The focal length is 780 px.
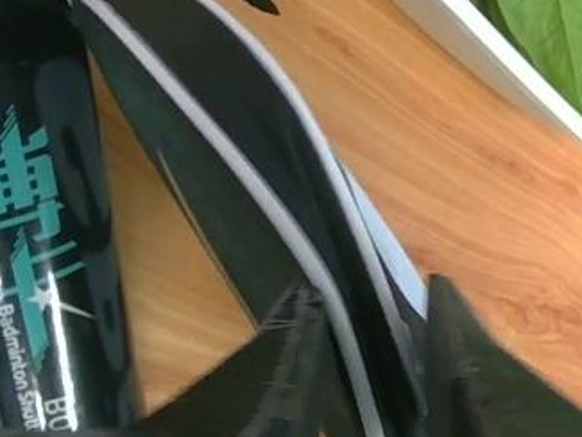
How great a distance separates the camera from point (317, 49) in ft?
1.217

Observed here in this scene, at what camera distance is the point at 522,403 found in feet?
0.274

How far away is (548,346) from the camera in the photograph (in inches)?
20.54

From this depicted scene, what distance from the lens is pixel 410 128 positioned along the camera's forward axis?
0.413 m

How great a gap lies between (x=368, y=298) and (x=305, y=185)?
2.6 centimetres

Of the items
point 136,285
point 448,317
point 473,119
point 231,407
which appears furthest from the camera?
point 473,119

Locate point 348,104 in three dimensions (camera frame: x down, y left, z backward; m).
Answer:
(-0.057, -0.030, -0.388)

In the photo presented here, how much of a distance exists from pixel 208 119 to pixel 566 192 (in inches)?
15.42

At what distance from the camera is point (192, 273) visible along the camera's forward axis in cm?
36.3

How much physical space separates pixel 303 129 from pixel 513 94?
27.7cm

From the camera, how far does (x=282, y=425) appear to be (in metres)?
0.080

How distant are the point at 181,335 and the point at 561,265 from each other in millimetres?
274

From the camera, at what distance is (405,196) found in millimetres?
422

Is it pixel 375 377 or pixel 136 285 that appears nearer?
pixel 375 377

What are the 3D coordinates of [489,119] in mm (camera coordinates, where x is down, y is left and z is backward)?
(-58, -117, -444)

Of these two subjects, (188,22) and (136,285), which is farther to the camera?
(136,285)

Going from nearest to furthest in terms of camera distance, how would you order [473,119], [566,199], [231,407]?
[231,407], [473,119], [566,199]

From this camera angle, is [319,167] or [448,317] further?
[319,167]

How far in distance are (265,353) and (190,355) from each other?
10.93 inches

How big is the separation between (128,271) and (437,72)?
0.635 ft

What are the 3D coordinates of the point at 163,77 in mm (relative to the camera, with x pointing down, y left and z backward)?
(-30, 26, -166)

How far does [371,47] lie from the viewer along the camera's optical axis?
0.387 m

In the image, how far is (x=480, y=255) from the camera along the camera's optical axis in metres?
0.464
